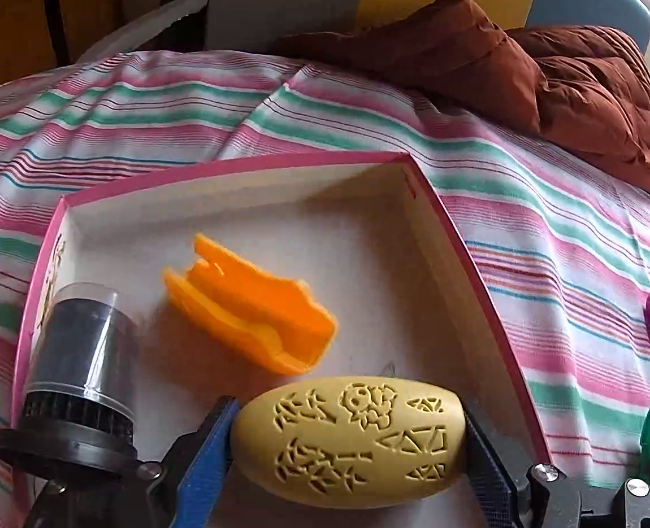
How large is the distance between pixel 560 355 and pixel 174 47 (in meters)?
0.949

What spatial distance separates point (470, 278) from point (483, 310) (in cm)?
1.5

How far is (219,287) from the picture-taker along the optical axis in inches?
4.87

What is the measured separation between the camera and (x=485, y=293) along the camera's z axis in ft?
0.424

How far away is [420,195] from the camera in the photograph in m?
0.167

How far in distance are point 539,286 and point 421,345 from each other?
8.3 centimetres

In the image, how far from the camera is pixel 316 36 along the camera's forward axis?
11.85 inches

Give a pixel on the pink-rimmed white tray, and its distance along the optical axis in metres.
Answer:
(462, 252), 0.142 metres

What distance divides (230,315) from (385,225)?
97mm

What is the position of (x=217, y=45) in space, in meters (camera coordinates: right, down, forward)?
(-0.287, -0.583, 0.753)

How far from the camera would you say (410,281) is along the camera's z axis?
16.2 cm

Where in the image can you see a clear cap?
(78,365)

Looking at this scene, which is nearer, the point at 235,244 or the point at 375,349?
the point at 375,349

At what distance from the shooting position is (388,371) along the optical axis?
13.5cm

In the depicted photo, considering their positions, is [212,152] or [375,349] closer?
[375,349]

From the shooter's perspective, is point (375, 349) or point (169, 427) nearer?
point (169, 427)

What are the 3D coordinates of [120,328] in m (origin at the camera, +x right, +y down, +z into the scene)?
(-0.072, 0.020, 0.104)

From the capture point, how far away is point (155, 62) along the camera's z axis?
306 mm

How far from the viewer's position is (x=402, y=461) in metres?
0.084
